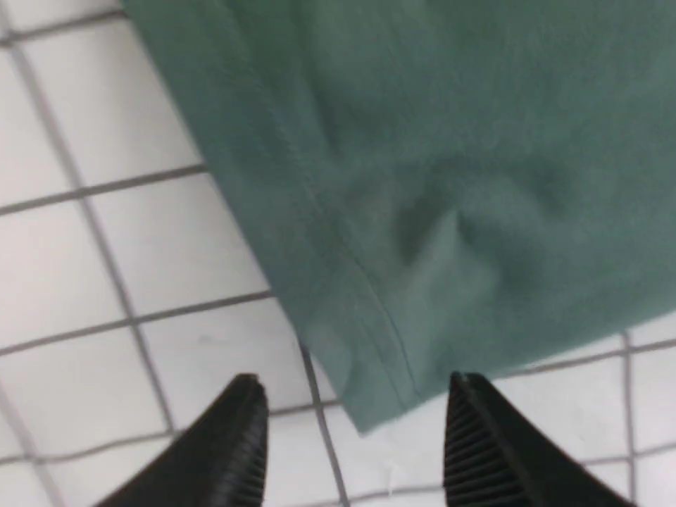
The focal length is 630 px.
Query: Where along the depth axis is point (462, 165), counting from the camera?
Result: 17.9 cm
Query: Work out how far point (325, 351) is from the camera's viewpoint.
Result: 20.1 cm
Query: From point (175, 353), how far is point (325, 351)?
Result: 4.7 cm
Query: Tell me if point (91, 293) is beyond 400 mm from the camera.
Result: no
